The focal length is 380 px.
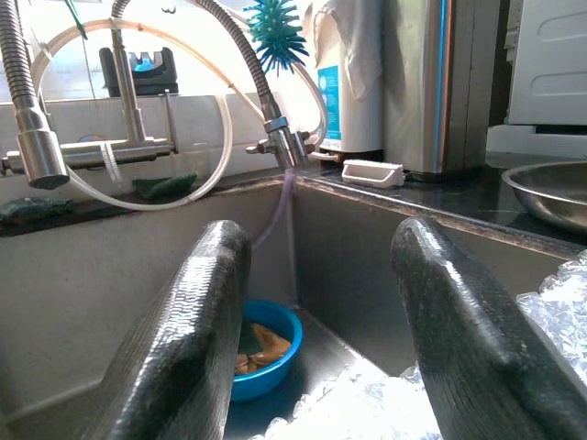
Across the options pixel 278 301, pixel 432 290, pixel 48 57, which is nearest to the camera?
pixel 432 290

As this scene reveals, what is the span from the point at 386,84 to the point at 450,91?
86mm

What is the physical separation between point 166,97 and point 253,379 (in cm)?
36.5

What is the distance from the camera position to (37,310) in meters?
0.411

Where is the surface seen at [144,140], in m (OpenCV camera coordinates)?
(-0.187, -0.096, 0.449)

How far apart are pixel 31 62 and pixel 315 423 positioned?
17.72 inches

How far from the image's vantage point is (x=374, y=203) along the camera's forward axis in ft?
1.316

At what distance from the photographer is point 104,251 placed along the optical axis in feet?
1.428

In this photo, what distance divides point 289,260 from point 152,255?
0.669 ft

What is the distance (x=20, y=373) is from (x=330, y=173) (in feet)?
1.456

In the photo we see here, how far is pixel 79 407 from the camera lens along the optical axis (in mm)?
427

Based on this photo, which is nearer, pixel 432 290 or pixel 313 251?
pixel 432 290

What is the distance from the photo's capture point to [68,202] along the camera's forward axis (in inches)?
16.64

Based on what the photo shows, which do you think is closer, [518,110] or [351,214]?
[351,214]

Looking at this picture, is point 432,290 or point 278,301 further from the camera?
point 278,301

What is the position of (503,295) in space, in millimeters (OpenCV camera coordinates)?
(37, 14, 64)

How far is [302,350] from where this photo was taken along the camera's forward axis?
496 millimetres

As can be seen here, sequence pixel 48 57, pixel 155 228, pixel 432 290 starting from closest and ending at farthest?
pixel 432 290 < pixel 48 57 < pixel 155 228

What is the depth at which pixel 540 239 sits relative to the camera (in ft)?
0.848

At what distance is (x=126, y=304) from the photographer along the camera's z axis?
45.9 centimetres

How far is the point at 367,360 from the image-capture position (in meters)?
0.461

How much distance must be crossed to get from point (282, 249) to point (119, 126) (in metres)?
0.280

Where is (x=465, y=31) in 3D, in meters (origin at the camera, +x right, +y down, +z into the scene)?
(0.186, -0.206, 0.400)
